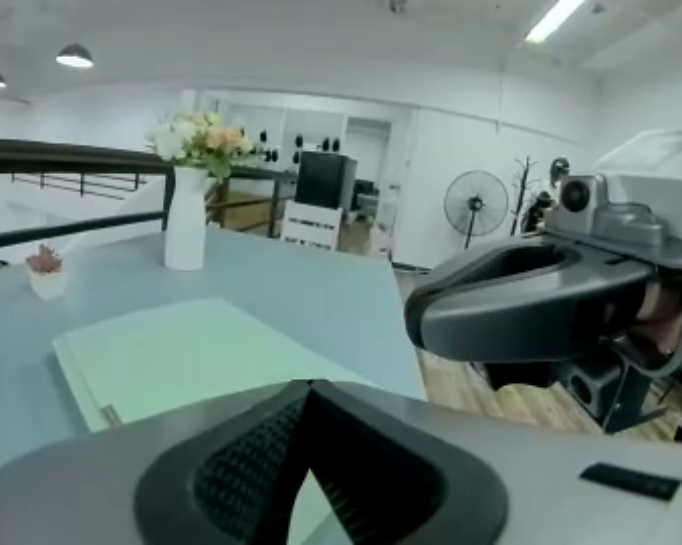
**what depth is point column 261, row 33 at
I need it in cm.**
Roughly 323.3 centimetres.

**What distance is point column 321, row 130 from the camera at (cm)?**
Roughly 507.8 centimetres.

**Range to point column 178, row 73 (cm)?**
About 344.0 centimetres from the camera.

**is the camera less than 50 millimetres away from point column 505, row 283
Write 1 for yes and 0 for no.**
0

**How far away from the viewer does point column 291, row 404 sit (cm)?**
The camera is 10.0 centimetres from point column 291, row 404.

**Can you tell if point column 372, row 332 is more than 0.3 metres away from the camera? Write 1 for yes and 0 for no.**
1

